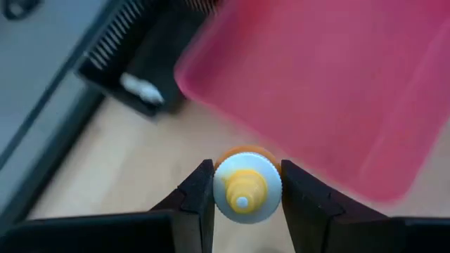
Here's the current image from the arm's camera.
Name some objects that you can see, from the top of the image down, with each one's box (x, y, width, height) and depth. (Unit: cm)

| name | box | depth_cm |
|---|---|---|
| pink plastic tray | [176, 0, 274, 202] | 22.5 |
| black plastic basket | [78, 0, 139, 116] | 24.4 |

